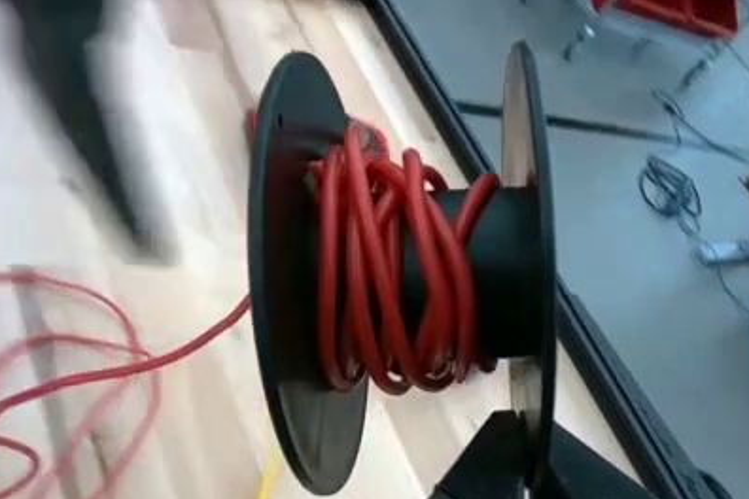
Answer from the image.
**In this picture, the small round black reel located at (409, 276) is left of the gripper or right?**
left

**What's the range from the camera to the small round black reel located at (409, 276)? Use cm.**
roughly 10.3 cm

